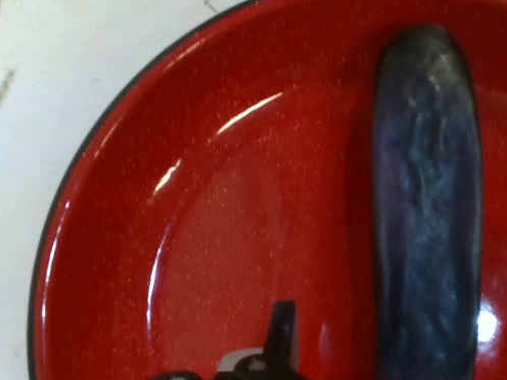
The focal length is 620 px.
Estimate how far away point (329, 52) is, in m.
0.244
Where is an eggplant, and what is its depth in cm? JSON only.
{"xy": [427, 191], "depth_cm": 19.9}
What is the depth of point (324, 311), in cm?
23.6
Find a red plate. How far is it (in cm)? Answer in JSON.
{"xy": [212, 201], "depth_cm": 24.8}
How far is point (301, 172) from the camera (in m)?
0.249
